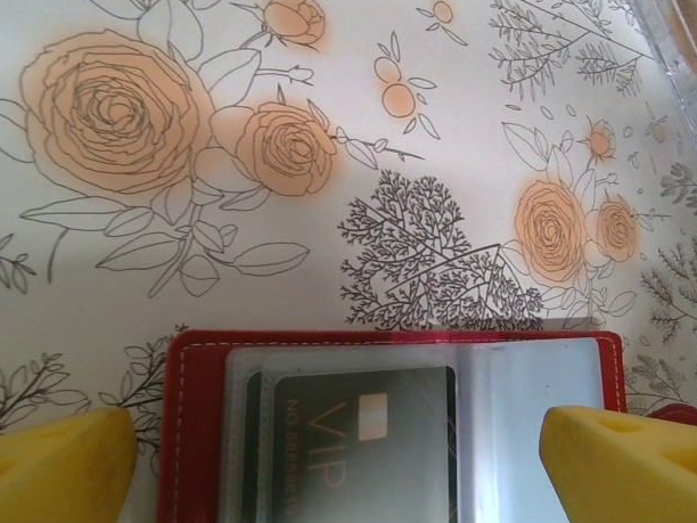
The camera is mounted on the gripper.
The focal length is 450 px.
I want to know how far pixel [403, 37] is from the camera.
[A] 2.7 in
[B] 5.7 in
[B]
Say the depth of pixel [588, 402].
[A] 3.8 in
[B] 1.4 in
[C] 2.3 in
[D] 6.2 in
[D]
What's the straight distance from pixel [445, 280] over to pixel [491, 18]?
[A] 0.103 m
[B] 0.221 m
[A]
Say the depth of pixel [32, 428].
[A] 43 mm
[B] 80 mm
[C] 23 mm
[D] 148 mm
[B]
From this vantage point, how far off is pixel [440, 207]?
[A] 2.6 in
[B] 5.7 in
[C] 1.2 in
[B]
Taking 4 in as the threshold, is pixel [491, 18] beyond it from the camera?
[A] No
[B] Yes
[B]
